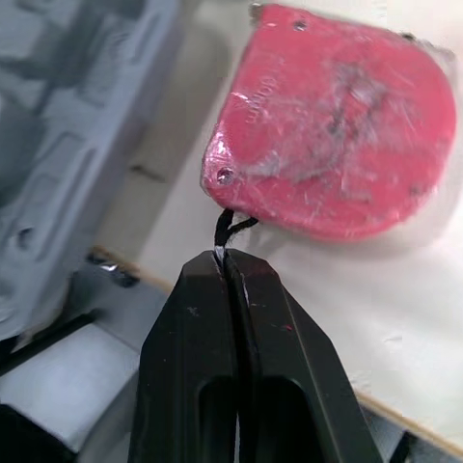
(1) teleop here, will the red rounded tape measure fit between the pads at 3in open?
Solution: Yes
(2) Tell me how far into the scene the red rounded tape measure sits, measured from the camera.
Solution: 3.6in
